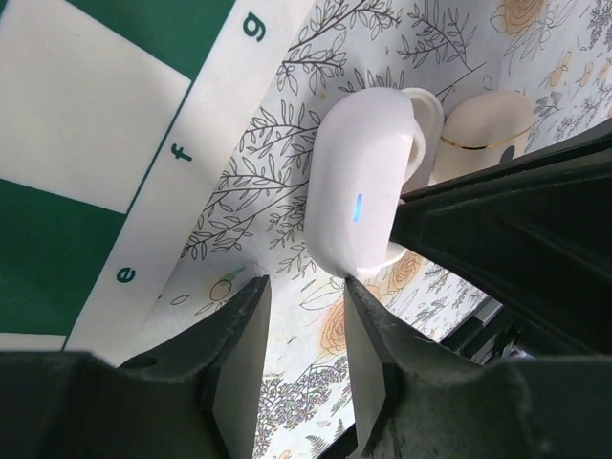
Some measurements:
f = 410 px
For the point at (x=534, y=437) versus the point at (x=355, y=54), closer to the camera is the point at (x=534, y=437).
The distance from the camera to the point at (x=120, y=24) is 85mm.
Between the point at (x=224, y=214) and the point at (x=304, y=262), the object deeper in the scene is the point at (x=304, y=262).
